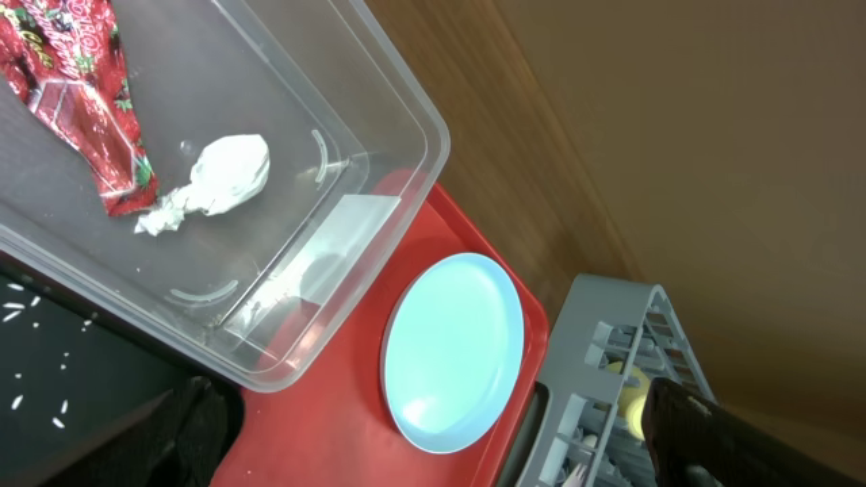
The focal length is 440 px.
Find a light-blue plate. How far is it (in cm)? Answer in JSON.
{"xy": [452, 349], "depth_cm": 42.6}
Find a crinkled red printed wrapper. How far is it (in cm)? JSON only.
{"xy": [61, 54], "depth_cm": 21.3}
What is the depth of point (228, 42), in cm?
28.1
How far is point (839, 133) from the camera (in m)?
0.41
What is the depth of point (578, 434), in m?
0.46
